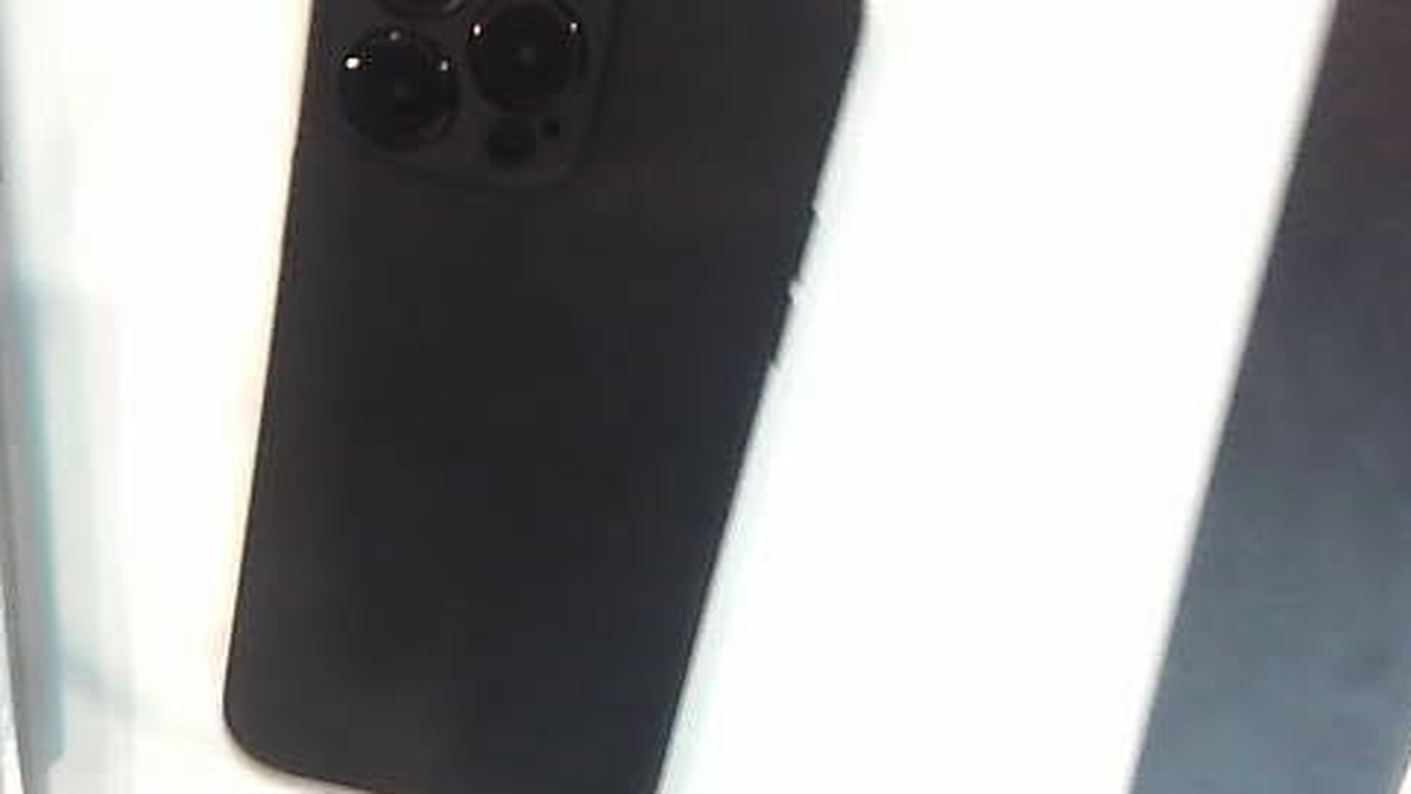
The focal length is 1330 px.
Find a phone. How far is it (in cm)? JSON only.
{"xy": [572, 80], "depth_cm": 19.1}
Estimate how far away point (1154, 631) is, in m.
0.220
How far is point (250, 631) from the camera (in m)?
0.231
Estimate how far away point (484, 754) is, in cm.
23.5
